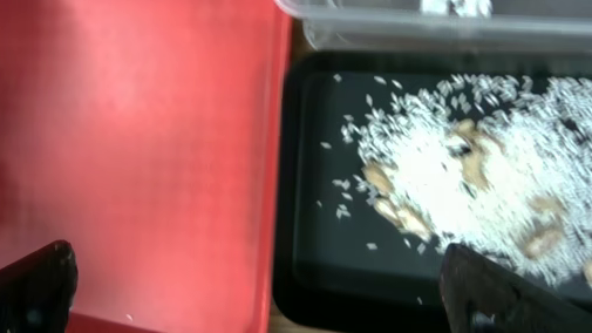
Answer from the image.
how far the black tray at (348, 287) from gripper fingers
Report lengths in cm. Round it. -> 22
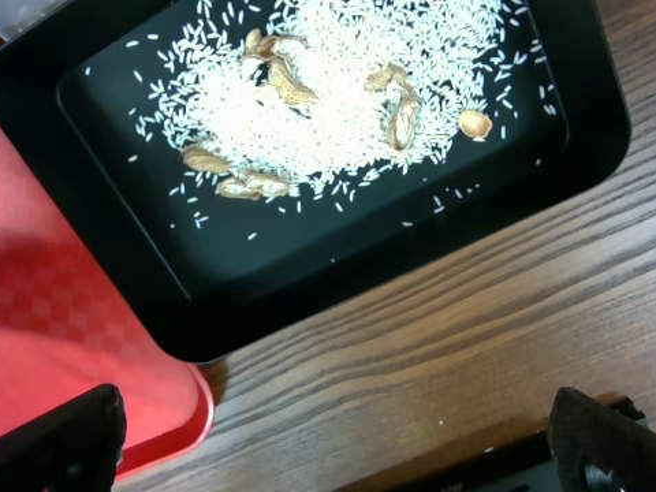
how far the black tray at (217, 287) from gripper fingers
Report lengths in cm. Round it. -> 20
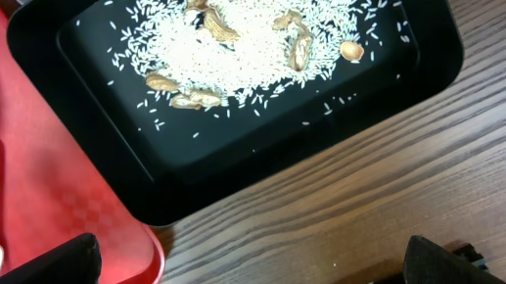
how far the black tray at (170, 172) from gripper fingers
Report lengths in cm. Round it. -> 20
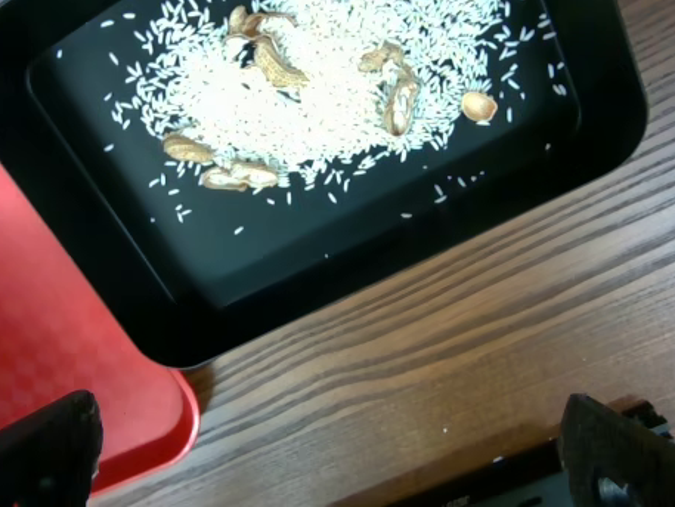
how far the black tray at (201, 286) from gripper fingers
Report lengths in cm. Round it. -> 20
